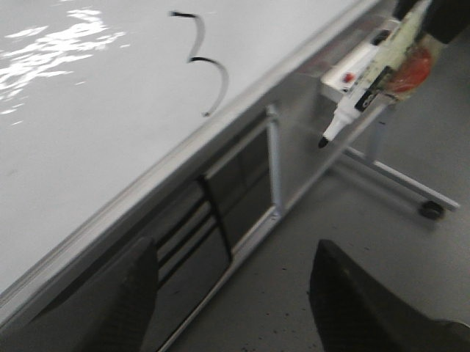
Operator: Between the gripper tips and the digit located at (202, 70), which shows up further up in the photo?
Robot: The digit located at (202, 70).
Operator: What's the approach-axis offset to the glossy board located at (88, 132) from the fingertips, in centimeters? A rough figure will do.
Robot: 19cm.
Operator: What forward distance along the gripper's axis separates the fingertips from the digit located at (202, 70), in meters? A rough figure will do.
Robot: 0.26m.
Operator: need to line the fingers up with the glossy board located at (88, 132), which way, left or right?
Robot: Left.
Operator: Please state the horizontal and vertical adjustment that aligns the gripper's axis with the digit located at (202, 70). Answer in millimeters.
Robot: Left by 28mm / up by 32mm.
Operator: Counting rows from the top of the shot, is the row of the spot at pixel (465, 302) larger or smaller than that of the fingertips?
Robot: Larger.
